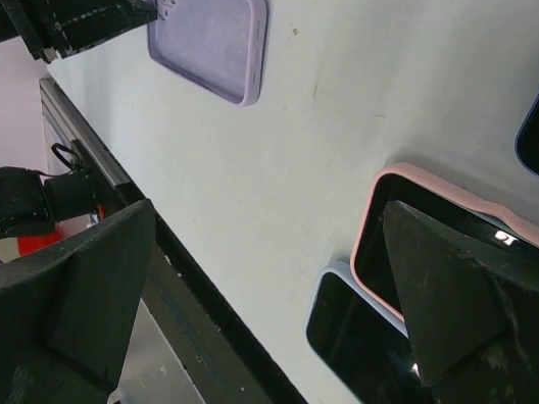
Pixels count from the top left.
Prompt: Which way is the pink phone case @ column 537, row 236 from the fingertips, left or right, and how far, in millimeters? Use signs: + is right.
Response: +99

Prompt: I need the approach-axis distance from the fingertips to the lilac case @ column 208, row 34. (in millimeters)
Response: 183

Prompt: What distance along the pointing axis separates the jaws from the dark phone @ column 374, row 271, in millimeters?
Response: 5

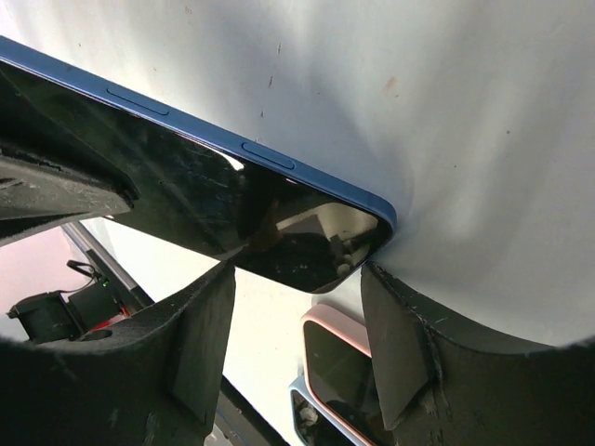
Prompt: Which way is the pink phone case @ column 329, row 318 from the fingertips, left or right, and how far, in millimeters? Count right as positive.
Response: +17

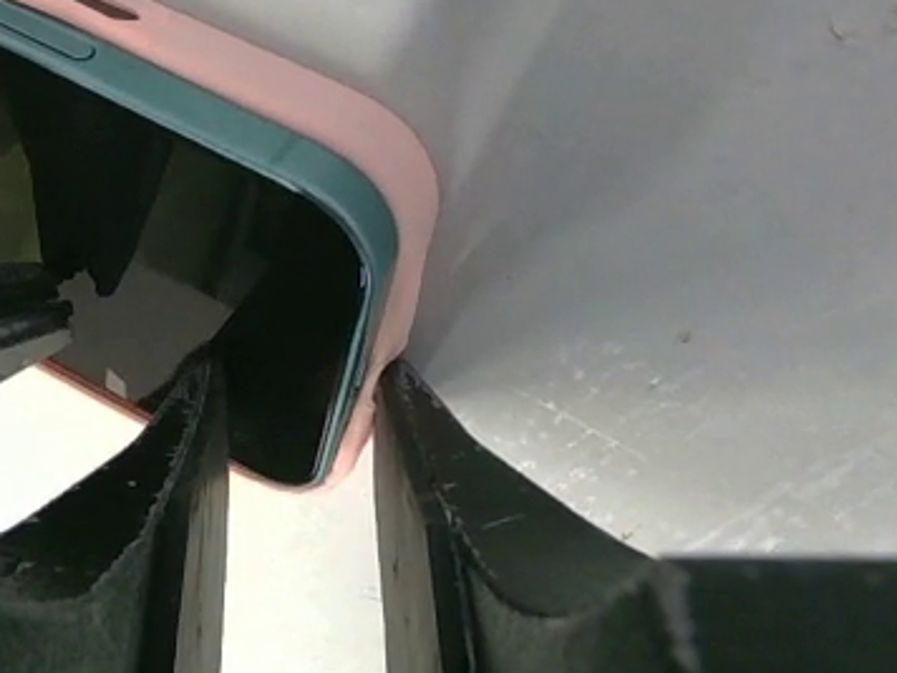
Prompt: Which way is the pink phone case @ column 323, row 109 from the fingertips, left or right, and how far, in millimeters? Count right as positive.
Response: +2

